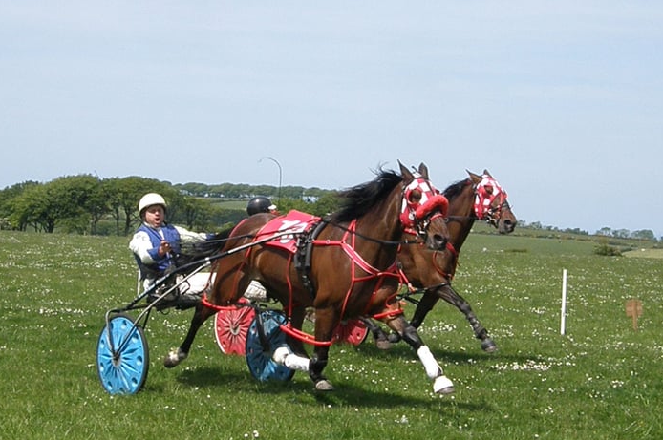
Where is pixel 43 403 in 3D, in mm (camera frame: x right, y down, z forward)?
(-2869, 1827, 9241)

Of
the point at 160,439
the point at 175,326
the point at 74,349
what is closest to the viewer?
the point at 160,439

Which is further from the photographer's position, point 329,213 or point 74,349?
point 74,349

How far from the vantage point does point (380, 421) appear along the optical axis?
28.9 feet

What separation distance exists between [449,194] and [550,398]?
4.02m

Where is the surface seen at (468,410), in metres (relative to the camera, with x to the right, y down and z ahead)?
(1.41, 1.97, 9.58)

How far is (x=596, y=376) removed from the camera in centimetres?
1178

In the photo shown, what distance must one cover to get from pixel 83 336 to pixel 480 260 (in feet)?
104

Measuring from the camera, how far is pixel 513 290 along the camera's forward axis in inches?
1061

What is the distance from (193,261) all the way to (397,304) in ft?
8.35

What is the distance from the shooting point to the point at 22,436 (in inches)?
309

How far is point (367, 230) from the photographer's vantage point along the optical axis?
9534mm

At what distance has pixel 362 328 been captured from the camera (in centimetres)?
1401

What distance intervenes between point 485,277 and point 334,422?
945 inches

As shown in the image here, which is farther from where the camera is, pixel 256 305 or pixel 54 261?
pixel 54 261

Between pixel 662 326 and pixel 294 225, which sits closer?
pixel 294 225

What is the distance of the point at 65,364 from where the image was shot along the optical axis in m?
11.8

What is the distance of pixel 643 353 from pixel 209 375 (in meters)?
6.86

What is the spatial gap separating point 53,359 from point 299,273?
420 cm

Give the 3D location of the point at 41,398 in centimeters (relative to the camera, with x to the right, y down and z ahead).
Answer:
(-297, 183, 950)

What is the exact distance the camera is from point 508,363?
1301 cm

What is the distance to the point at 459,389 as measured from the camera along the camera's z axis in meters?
10.8

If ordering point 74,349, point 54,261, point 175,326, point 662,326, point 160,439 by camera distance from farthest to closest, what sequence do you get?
point 54,261
point 662,326
point 175,326
point 74,349
point 160,439
